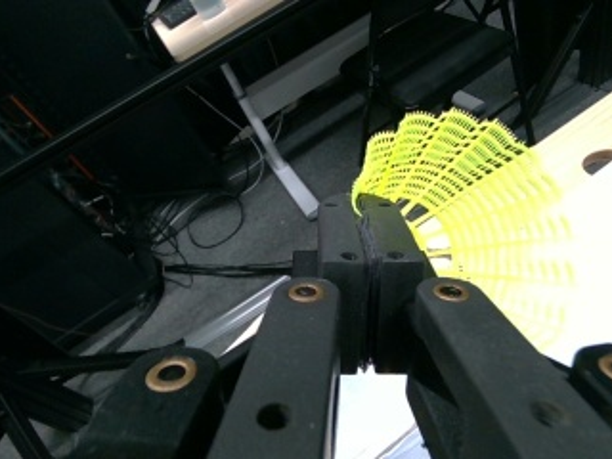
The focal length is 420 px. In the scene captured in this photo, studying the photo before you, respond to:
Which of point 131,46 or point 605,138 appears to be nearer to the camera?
point 605,138

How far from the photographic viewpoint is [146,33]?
1377 mm

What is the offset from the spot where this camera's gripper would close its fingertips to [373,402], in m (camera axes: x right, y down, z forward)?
(0.047, 0.151, 0.264)

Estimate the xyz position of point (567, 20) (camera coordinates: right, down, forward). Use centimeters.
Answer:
(84.1, -67.5, 128.4)

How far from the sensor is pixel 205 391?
2.31 inches

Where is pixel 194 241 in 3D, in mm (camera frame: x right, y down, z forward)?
(-460, 51, 1745)

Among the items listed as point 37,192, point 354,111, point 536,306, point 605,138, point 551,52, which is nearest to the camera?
point 536,306

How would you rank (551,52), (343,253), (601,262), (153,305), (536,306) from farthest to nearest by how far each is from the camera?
(153,305) > (551,52) > (601,262) > (536,306) > (343,253)

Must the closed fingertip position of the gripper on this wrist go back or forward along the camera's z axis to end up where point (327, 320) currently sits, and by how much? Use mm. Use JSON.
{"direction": "back", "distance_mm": 44}

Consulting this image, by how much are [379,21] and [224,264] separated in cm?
100.6

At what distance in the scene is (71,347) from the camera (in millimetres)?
1456

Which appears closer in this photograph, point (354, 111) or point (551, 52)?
point (551, 52)

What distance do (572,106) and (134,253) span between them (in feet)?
5.567

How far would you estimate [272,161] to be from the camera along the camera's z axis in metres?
1.818

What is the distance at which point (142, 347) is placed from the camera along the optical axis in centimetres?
146.6

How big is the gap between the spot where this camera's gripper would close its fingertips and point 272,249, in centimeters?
143.0

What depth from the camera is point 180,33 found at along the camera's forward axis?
3.768ft

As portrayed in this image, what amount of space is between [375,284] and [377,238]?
1.2 centimetres

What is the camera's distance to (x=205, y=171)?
1678 mm

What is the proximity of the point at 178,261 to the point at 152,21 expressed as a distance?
0.869 metres

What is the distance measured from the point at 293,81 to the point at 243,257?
71.4cm

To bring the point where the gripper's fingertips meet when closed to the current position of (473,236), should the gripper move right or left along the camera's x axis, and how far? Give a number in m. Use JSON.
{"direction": "right", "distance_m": 0.052}

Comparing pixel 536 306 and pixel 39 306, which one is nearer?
pixel 536 306

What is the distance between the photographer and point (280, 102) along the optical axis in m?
1.669

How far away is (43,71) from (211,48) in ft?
2.895

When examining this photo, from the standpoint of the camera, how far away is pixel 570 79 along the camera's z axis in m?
1.462

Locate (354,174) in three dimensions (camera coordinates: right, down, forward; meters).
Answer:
(0.193, -0.214, 1.627)
